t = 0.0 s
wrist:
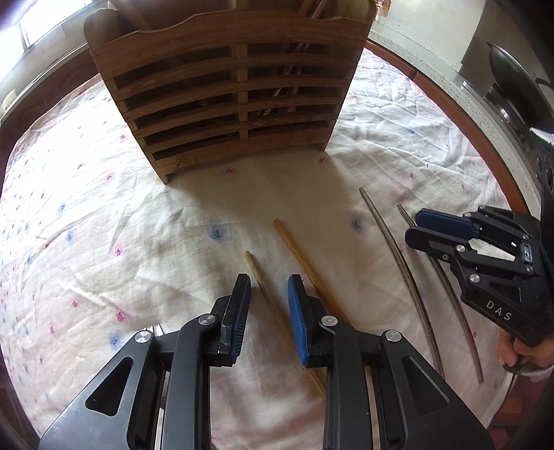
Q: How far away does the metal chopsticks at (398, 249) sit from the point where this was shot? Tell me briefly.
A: 13.9 centimetres or so.
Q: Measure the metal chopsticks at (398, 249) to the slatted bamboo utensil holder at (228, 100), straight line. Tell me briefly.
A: About 15.6 centimetres, straight-line.
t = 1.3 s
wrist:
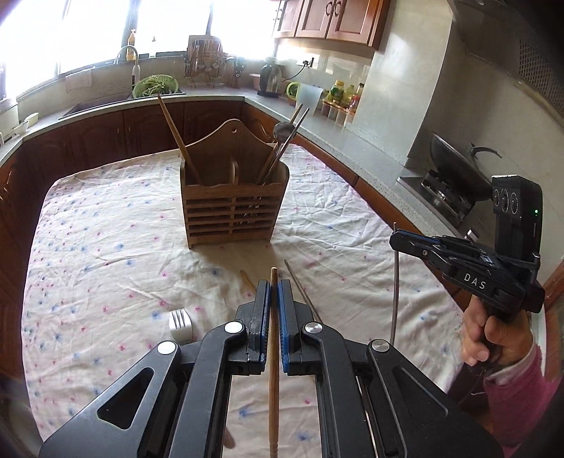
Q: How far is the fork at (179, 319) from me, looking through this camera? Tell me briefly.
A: About 24.1 centimetres from the camera.
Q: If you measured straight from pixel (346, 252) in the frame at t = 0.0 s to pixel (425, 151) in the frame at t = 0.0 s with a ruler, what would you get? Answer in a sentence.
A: My estimate is 17.7 centimetres.
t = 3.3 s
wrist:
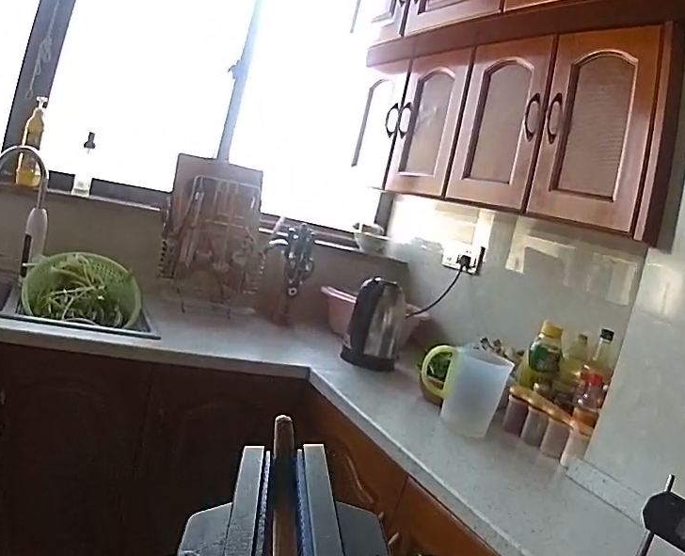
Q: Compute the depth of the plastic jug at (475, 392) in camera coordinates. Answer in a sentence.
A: I'd say 113.9 centimetres.
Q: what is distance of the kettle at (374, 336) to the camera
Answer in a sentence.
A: The camera is 148.0 centimetres from the kettle at (374, 336).
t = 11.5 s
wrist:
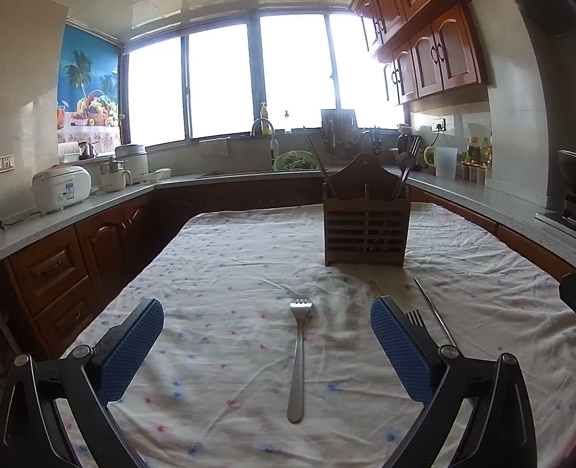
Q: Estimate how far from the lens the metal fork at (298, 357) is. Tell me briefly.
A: About 23.5 centimetres from the camera.
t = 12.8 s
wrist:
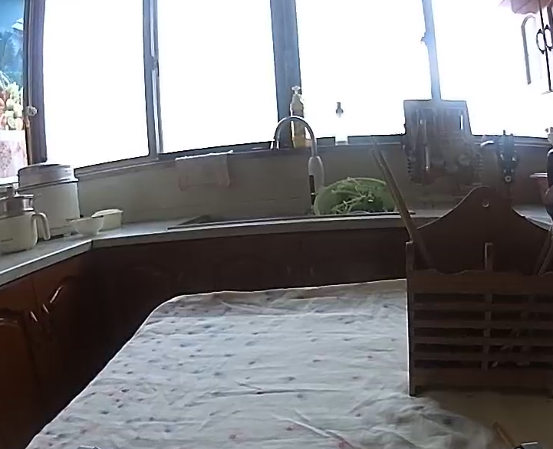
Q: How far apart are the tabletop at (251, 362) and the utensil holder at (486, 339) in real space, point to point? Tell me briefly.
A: Just about 25.7 centimetres.
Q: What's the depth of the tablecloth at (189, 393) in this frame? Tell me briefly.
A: Looks like 43.6 centimetres.
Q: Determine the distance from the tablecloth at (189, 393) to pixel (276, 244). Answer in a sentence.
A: They're about 103.5 centimetres apart.
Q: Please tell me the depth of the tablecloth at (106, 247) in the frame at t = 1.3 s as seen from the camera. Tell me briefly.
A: Somewhere near 28.9 centimetres.
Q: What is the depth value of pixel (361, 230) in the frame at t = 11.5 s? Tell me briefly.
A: About 40.4 centimetres from the camera.
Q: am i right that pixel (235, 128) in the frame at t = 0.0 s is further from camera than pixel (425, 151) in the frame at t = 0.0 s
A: No.
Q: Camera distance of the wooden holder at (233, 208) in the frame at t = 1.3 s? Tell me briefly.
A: Looks like 30.4 centimetres.
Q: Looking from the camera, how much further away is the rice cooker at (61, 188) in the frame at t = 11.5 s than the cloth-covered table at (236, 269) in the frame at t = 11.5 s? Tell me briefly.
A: 40.6 centimetres, approximately.
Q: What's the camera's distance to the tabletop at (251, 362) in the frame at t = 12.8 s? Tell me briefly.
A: Estimated at 50.8 centimetres.
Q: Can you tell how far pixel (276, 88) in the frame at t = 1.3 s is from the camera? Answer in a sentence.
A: It's 122.2 centimetres away.
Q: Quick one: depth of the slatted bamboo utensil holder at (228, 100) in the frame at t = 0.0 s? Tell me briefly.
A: Close to 11.0 centimetres.
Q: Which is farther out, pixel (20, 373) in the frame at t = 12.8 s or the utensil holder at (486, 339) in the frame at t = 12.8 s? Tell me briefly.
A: Pixel (20, 373) in the frame at t = 12.8 s, I'd say.
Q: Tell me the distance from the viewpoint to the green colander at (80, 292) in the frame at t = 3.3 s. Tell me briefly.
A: Looks like 133.2 centimetres.
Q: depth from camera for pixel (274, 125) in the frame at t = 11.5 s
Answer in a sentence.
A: It's roughly 193.1 centimetres from the lens.
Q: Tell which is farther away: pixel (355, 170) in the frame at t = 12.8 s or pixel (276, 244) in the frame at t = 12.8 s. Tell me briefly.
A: Pixel (355, 170) in the frame at t = 12.8 s, I'd say.
